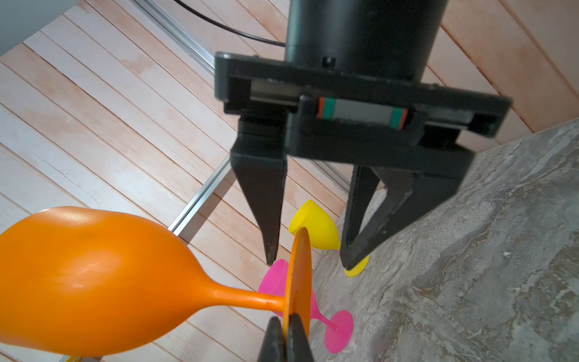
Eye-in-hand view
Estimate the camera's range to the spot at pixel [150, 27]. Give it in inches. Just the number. 28.0
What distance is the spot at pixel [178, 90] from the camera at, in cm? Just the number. 70.0
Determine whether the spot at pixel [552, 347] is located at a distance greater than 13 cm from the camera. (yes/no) Yes.
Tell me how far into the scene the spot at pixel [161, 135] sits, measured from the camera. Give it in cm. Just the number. 65.4
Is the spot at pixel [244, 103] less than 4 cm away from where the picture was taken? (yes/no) No.
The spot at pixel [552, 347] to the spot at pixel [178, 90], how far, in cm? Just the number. 84.3
